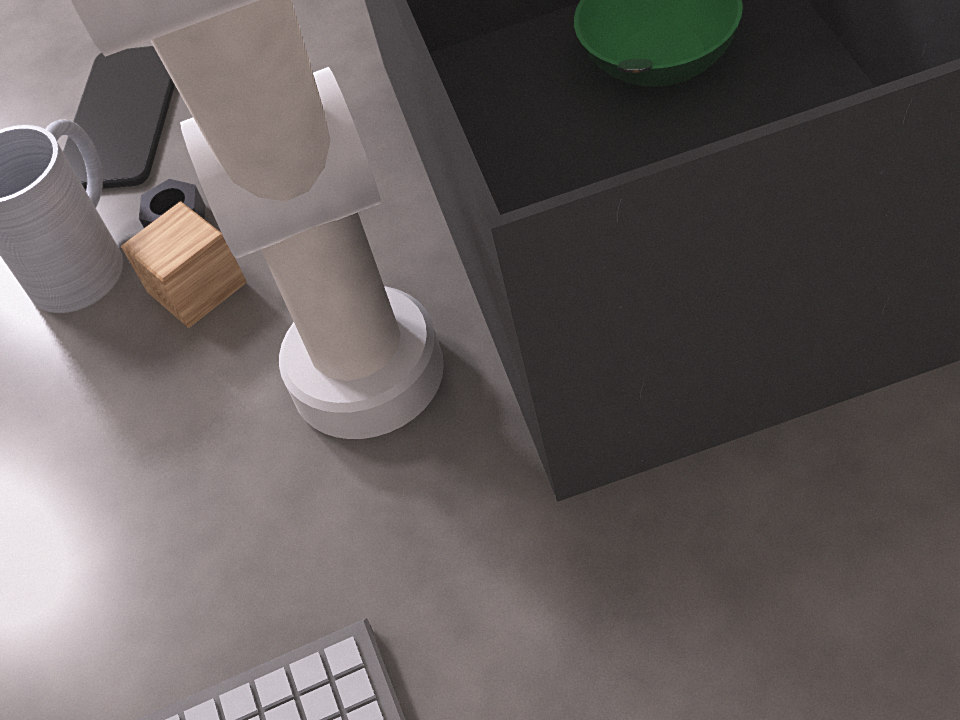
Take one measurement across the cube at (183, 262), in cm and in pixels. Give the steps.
True span ≈ 6.5 cm
Edge pixels: (154, 222), (216, 305)
Span in pixels = √((216 − 154)² + (305 − 222)²) = 104 px
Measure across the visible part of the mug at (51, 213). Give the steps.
True span ≈ 12.2 cm
Edge pixels: (30, 125), (74, 310)
Span in pixels = √((74 − 30)² + (310 − 125)²) = 190 px
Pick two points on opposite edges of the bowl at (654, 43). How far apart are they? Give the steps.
True span ≈ 10.3 cm
Edge pixels: (581, 43), (729, 43)
Span in pixels = 729 − 581 = 148 px
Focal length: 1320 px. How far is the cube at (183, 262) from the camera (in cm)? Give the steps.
Distance from the camera = focal length × true span ÷ span in pixels = 1320 × 6.5 ÷ 104 = 82.5 cm
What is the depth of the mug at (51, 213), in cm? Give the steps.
Distance from the camera = focal length × true span ÷ span in pixels = 1320 × 12.2 ÷ 190 = 84.8 cm
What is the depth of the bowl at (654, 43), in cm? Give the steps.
Distance from the camera = focal length × true span ÷ span in pixels = 1320 × 10.3 ÷ 148 = 91.9 cm
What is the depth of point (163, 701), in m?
0.686
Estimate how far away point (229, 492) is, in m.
0.759
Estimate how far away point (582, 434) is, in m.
0.676
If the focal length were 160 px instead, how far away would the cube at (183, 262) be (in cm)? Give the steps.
Distance from the camera = focal length × true span ÷ span in pixels = 160 × 6.5 ÷ 104 = 10.0 cm
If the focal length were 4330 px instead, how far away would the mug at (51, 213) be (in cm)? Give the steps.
Distance from the camera = focal length × true span ÷ span in pixels = 4330 × 12.2 ÷ 190 = 278.0 cm
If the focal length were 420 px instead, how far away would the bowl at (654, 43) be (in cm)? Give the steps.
Distance from the camera = focal length × true span ÷ span in pixels = 420 × 10.3 ÷ 148 = 29.2 cm
